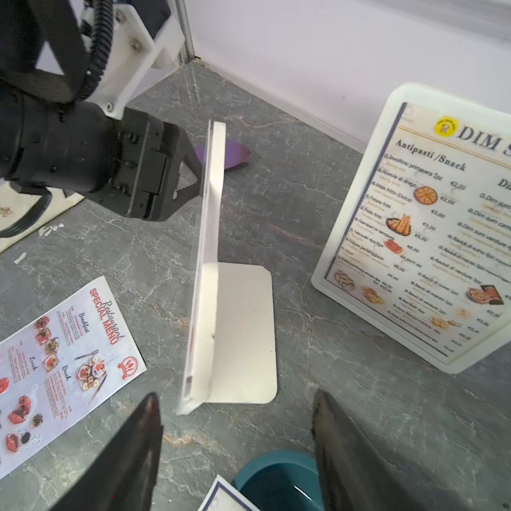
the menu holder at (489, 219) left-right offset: 0.181 m to the right
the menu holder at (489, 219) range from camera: 0.205 m
